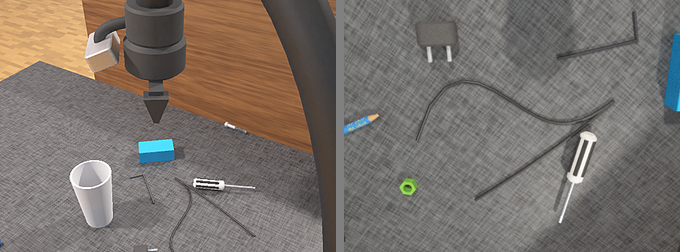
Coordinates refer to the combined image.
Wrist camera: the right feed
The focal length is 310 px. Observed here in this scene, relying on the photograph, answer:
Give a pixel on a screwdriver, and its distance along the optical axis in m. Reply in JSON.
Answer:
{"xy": [578, 164], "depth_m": 0.332}

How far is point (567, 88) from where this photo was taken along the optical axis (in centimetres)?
32.5

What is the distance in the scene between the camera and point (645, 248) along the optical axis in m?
0.392

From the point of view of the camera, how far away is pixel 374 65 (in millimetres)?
318

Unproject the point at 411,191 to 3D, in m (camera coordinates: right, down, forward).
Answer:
(-0.115, 0.074, 0.356)

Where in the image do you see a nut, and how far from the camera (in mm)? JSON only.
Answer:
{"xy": [408, 190], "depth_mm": 361}

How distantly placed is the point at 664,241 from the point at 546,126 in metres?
0.213

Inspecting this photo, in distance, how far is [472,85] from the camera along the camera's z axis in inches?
12.75

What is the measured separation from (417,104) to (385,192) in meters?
0.118

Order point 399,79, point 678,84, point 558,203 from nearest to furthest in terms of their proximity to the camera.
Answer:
point 678,84 < point 399,79 < point 558,203

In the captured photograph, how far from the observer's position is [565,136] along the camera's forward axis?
0.342 metres

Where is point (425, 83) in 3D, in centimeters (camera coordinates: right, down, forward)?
(-8.9, -4.4, 32.3)

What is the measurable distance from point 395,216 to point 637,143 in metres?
0.295

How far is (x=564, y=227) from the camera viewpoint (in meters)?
0.382

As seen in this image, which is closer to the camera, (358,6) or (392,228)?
(358,6)

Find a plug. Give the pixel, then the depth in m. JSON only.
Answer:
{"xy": [437, 36], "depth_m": 0.288}

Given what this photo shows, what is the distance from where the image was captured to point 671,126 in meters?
0.338

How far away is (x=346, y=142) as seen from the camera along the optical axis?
346 millimetres

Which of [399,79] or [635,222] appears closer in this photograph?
[399,79]

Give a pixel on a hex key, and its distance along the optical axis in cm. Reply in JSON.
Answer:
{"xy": [609, 46], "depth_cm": 30.7}

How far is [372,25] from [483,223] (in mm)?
251
